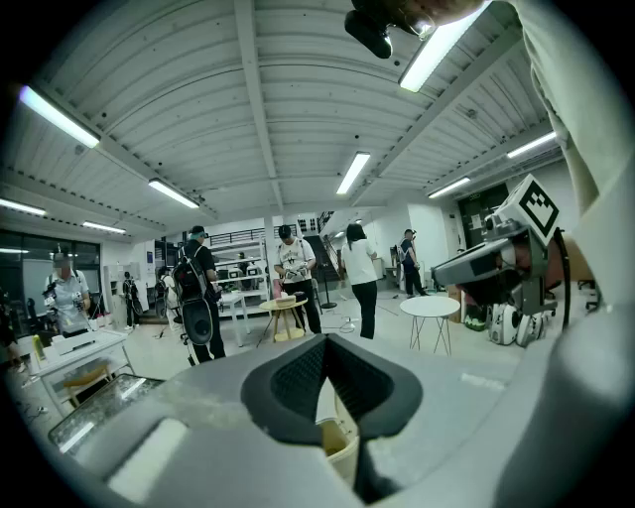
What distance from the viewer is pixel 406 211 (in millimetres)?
3290

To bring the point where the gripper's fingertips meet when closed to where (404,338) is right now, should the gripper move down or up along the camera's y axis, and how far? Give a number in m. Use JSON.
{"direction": "down", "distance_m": 0.970}

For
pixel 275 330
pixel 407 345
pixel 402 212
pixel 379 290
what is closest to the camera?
pixel 407 345

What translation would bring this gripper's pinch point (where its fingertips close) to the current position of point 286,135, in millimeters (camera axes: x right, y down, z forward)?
(-429, -1592, 1473)

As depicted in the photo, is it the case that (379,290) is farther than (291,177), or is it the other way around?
(379,290)

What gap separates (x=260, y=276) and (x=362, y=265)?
92.62 inches

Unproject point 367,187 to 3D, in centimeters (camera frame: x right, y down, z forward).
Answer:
(99.0, -141.5, 283.4)

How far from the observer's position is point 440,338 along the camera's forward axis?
4.325 ft

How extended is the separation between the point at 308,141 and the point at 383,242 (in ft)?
11.45

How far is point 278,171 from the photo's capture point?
2319 mm

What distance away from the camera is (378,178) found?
2.57 m

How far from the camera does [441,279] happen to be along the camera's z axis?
168 mm

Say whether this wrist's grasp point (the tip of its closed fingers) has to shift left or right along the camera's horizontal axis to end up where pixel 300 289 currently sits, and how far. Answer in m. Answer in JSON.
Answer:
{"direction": "left", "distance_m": 0.272}

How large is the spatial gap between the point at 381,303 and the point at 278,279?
247.9 centimetres

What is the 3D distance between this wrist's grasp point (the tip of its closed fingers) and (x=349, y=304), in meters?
3.56

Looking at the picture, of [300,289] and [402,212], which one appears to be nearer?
[300,289]

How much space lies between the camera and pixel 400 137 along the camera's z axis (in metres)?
1.67

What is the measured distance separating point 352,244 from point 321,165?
5.147 ft

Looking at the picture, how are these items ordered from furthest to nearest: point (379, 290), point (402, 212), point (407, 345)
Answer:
point (379, 290) → point (402, 212) → point (407, 345)

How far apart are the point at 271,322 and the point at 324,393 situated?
6.833ft

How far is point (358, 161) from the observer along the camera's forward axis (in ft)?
5.75

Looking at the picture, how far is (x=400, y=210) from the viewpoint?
11.420ft

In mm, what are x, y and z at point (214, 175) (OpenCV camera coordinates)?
(-1786, -1385, 2074)

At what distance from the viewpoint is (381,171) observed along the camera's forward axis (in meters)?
2.39

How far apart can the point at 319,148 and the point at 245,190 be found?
71.29 inches

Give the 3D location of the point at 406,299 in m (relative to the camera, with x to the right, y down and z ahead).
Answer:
(1.870, 0.934, 2.893)
